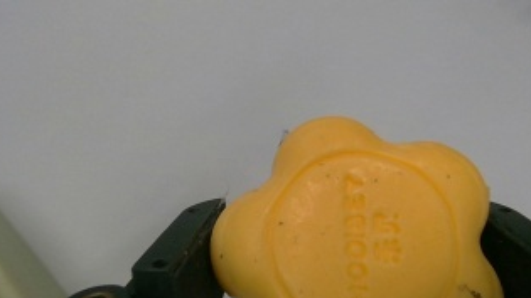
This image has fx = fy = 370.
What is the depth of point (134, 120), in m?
0.22
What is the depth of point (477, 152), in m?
0.20
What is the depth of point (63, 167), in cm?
20.7
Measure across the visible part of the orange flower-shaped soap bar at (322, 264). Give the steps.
Actual span ≈ 5.2 cm
Opposite edges: (232, 296), (486, 209)
Span in pixels = sqrt((486 - 232)^2 + (296 - 209)^2) = 268 px
